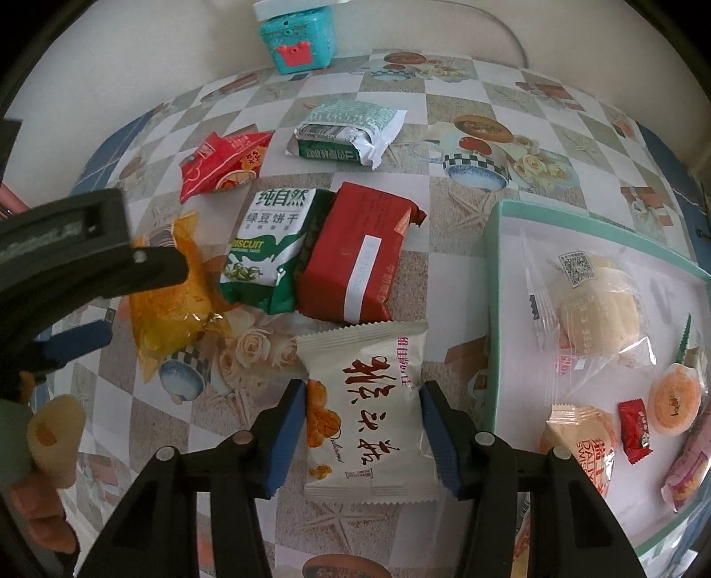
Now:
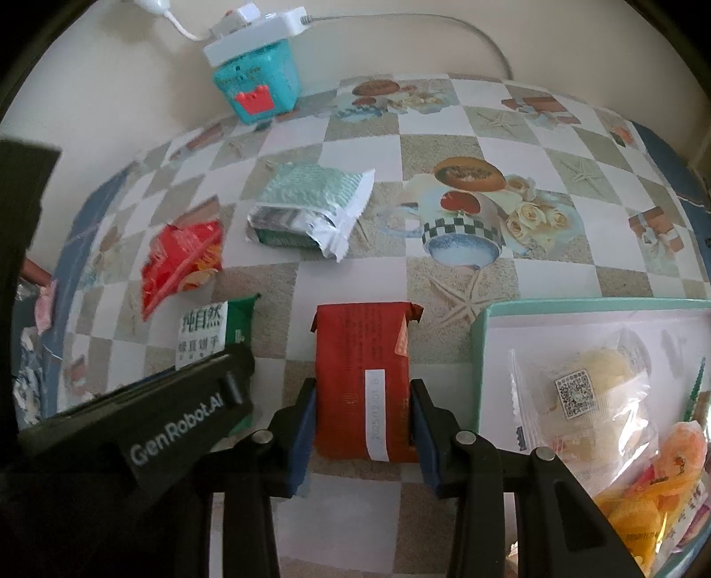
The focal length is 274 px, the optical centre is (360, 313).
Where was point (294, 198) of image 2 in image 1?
[338, 119]
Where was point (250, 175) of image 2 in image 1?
[289, 111]
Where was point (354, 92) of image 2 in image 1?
[386, 59]
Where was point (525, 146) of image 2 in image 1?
[532, 117]
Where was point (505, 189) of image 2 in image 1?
[513, 143]
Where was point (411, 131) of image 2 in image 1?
[435, 93]
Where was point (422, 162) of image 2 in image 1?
[445, 115]
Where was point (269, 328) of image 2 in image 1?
hidden
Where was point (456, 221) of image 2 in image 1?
[471, 157]
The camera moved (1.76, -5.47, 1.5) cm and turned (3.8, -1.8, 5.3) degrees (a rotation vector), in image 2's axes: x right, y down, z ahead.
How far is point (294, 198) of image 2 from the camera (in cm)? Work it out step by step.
In image 1: (338, 119)
Lens distortion: too large to triangulate
Depth ≈ 14.9 cm
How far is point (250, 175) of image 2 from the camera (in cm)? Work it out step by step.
In image 1: (289, 111)
Lens distortion: too large to triangulate
Depth ≈ 20.9 cm
